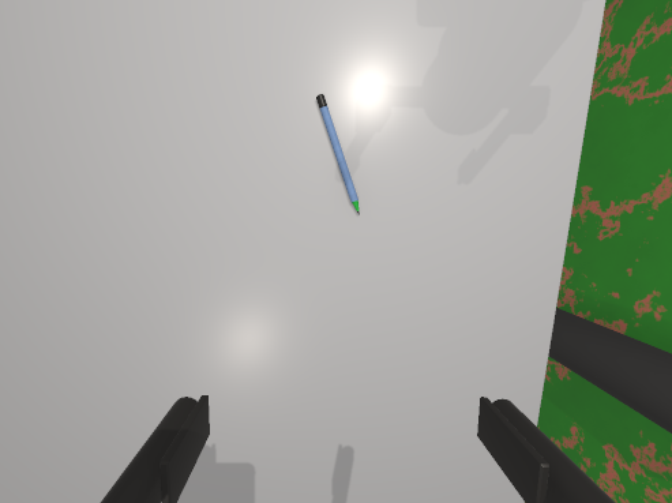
What depth does the camera see the point at (341, 252) at? -> Roughly 32.4 centimetres.
Determine the distance from the point at (607, 25) to the pen at (337, 150). -> Roughly 65.6 centimetres.
Roughly how far is the point at (3, 18) from the point at (225, 480) in the actual scene? -> Roughly 50.6 centimetres.
Estimate the true distance between the point at (67, 158) and the point at (341, 252). -> Roughly 28.2 centimetres.
Let me know the depth of the point at (3, 18). -> Roughly 28.5 centimetres.
Would you say the point at (607, 25) or the point at (379, 499) is farther from the camera? -> The point at (607, 25).
Measure the point at (379, 499) to the point at (329, 17), straight line. -> Roughly 49.0 centimetres.
closer to camera: the point at (329, 17) or the point at (225, 480)? -> The point at (329, 17).
